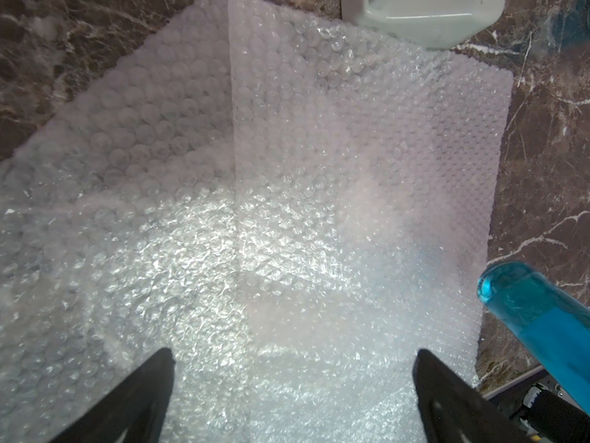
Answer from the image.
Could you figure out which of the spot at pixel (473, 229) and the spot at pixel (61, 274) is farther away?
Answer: the spot at pixel (473, 229)
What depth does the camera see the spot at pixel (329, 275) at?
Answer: 21.8 centimetres
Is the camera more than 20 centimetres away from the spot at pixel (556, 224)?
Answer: yes
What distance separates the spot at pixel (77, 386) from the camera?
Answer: 15.5 centimetres
